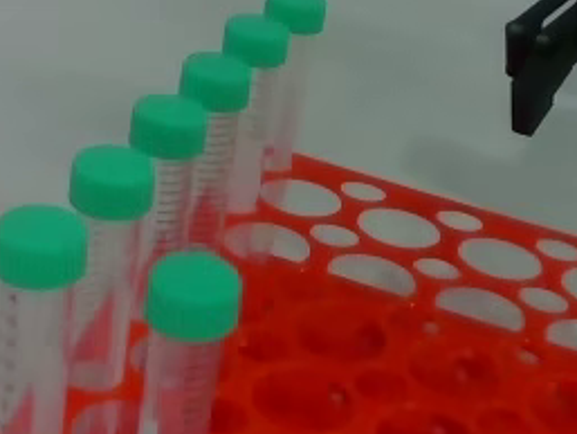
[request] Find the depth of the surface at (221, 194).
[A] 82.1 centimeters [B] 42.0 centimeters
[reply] B
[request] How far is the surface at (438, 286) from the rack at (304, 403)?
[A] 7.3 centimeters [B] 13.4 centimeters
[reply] A
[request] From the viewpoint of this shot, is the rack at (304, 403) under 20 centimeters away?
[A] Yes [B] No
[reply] B
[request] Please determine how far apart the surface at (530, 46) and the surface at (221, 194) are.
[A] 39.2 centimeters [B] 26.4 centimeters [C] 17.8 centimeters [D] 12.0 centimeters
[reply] D
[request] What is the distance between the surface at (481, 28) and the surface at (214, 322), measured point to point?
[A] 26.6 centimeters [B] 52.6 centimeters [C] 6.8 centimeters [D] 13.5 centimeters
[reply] B
